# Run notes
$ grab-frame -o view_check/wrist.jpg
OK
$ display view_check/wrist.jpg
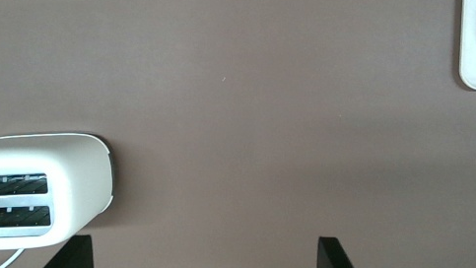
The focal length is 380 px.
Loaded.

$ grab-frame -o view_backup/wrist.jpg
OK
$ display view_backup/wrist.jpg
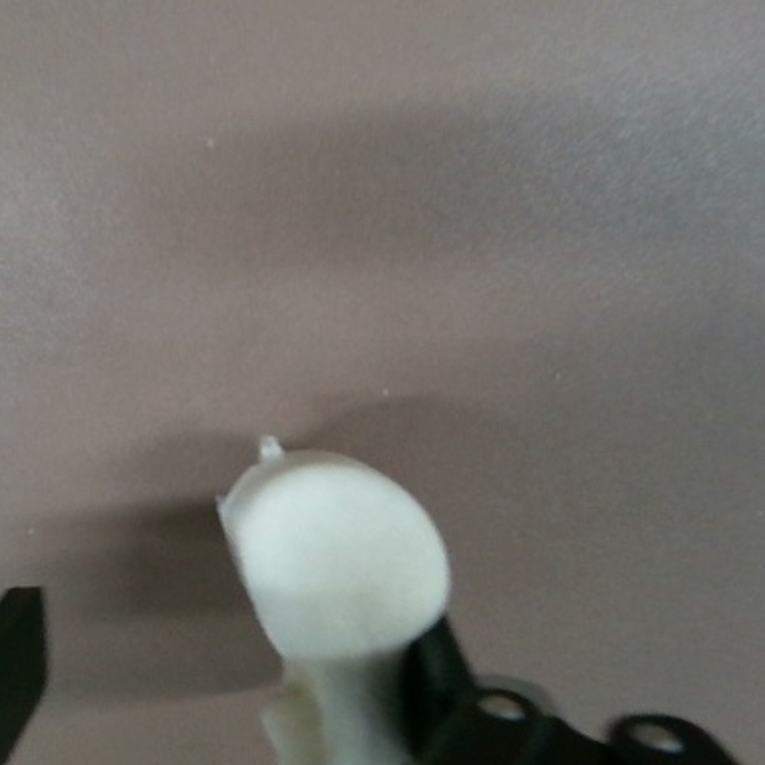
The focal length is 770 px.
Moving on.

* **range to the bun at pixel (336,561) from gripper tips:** 48 millimeters
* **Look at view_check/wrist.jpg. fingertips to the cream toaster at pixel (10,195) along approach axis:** 329 millimeters
